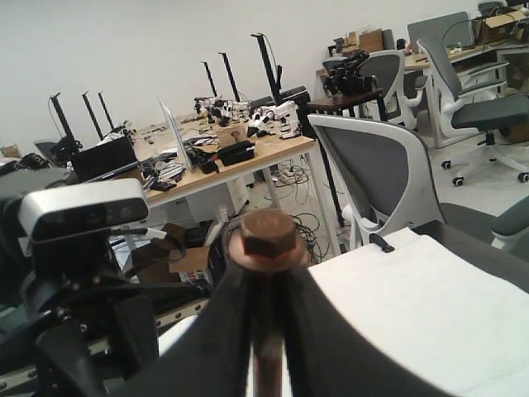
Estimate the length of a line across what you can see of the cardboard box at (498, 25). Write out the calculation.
Real span ≈ 19.5 cm
Edges: (496, 15), (502, 39)
Apparent span = √((502 − 496)² + (39 − 15)²) = 25 px
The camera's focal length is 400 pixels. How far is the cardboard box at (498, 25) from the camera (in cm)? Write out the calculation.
Distance from the camera = focal length × real span ÷ apparent span = 400 × 19.5 ÷ 25 = 312.0 cm
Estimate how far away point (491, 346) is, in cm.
54.9
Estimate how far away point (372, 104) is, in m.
2.585
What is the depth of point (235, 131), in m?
2.065
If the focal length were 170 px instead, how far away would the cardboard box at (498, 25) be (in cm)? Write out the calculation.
Distance from the camera = focal length × real span ÷ apparent span = 170 × 19.5 ÷ 25 = 132.6 cm
